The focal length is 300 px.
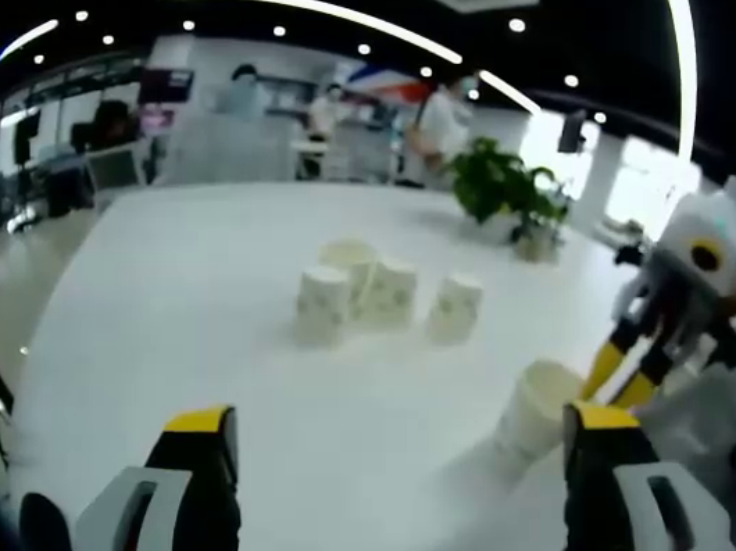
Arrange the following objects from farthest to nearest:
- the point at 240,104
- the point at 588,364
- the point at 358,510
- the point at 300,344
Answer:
the point at 240,104, the point at 588,364, the point at 300,344, the point at 358,510

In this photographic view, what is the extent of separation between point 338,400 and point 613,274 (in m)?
1.207

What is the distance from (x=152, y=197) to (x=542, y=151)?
563.1 cm

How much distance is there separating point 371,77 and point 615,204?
15.789 feet

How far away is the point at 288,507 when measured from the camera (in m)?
0.161

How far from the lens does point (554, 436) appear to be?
160 millimetres

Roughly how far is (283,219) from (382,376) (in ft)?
1.671

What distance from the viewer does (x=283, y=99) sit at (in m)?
4.028

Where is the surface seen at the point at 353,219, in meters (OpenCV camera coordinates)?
(-0.039, -0.147, 0.776)

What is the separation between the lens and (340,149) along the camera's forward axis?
2596 millimetres

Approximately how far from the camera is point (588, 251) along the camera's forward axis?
1.143 meters

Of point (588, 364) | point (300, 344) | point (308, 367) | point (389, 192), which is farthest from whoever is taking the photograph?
point (389, 192)

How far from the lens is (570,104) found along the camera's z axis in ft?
12.088

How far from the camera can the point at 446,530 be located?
0.155m

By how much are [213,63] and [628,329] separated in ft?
16.896

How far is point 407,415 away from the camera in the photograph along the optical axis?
10.25 inches

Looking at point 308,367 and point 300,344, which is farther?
point 300,344

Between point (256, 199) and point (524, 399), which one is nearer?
point (524, 399)

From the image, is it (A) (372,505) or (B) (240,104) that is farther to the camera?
(B) (240,104)

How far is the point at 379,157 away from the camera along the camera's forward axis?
2.649m

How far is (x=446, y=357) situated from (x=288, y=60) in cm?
518.9

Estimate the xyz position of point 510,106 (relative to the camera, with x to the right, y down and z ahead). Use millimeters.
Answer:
(2728, -3390, 4658)

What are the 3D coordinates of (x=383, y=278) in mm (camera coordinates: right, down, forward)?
(19, 3, 352)
